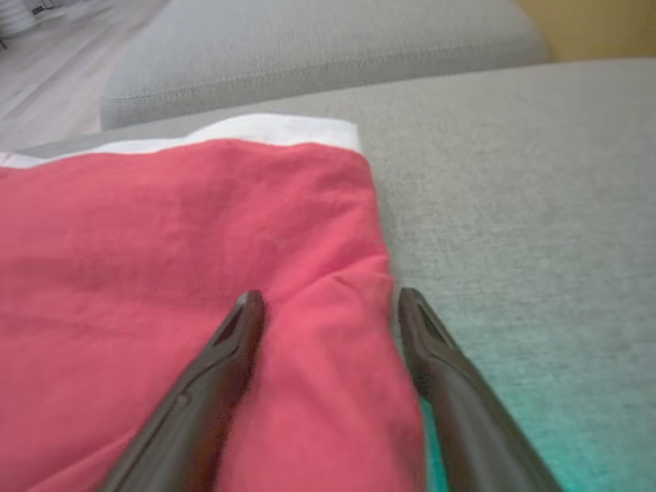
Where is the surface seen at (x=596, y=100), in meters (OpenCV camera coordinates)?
(0.161, -0.088, 0.205)

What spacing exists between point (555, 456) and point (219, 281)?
10.6 cm

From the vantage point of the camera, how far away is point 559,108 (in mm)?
201

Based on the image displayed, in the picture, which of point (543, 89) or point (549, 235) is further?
point (543, 89)

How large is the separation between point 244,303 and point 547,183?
0.143m

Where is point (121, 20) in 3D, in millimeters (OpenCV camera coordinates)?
(-1251, -1368, 2091)

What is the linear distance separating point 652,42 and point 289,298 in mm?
454

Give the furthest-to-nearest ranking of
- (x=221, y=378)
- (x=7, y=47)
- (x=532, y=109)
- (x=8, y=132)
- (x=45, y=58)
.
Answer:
(x=7, y=47) > (x=45, y=58) > (x=8, y=132) > (x=532, y=109) > (x=221, y=378)

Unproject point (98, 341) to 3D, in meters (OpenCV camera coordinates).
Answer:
(-0.066, 0.027, 0.094)

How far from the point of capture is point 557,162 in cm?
16.4

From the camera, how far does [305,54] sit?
38.1 centimetres

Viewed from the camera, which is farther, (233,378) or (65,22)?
(65,22)

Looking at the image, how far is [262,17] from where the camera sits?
0.425 meters

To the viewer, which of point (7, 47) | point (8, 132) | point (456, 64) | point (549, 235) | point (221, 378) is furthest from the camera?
point (7, 47)

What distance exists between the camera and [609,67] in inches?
9.63

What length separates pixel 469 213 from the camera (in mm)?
145

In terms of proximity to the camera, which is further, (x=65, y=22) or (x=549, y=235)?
(x=65, y=22)

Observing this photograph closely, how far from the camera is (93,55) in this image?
1693 millimetres

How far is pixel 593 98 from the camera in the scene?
0.207m

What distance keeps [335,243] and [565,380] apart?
79 millimetres

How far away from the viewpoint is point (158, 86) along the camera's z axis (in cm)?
39.1

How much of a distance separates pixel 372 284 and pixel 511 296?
54mm

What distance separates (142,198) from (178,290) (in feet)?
0.114
